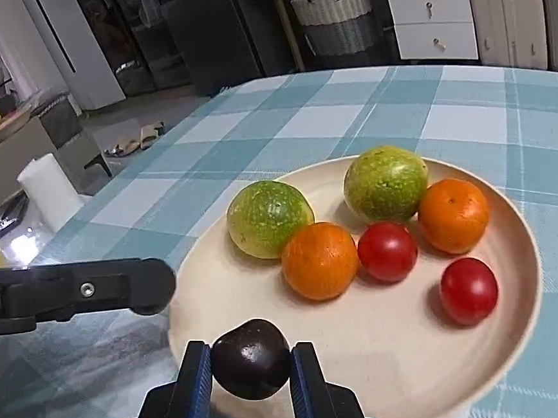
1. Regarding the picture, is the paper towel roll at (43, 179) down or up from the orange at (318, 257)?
up
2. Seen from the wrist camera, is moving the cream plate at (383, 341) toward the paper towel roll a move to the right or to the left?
left
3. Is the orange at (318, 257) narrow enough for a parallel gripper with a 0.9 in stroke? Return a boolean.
false
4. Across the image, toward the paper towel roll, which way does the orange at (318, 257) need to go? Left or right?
left
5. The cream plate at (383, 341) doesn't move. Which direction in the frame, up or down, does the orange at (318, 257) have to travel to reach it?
down
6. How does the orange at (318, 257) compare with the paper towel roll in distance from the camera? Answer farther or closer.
closer
